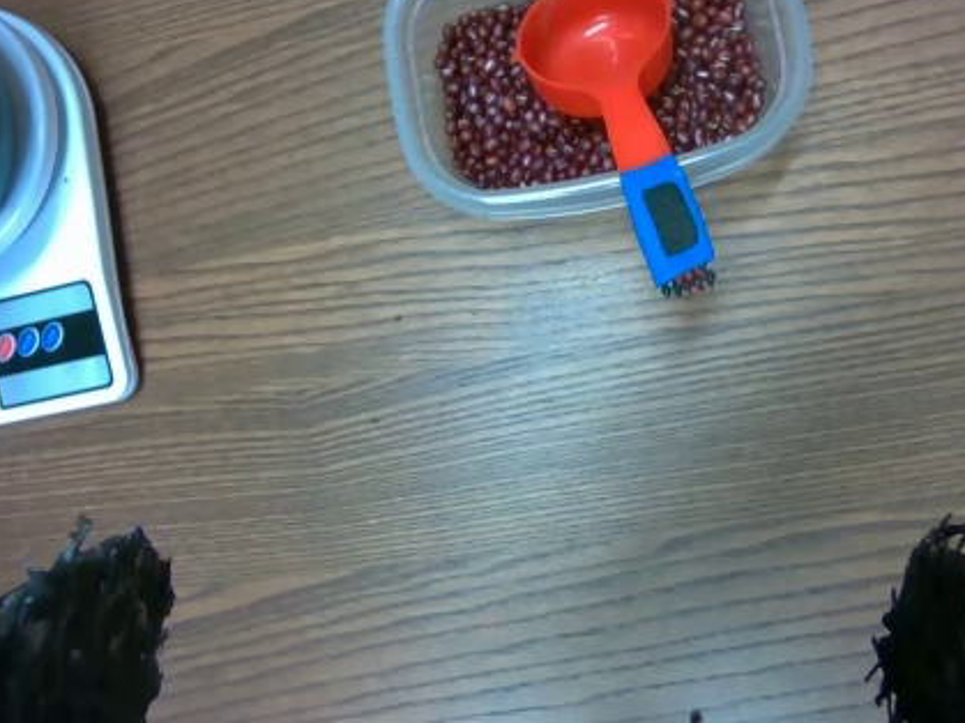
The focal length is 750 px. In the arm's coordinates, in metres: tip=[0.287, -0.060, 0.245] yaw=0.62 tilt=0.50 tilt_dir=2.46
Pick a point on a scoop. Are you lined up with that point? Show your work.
Scoop: at (595, 40)
Going straight down, the gripper lands at: (622, 407)
Offset right in the image ≈ -0.010 m
Offset up in the image ≈ 0.165 m
Image right, in the arm's axes = (cos(yaw), sin(yaw)) = (cos(0.62), sin(0.62)) = (0.814, 0.581)
Image up, in the arm's axes = (-sin(yaw), cos(yaw)) = (-0.581, 0.814)
Move = offset right × image right + offset up × image up = -0.010 × (0.814, 0.581) + 0.165 × (-0.581, 0.814) = (-0.104, 0.128) m
Goal = tip + move = (0.287, -0.060) + (-0.104, 0.128) = (0.183, 0.068) m
Distance to move = √((-0.104)² + 0.128²) = 0.165 m
Lined up (within 0.02 m)? 0.165 ≥ 0.02, so no
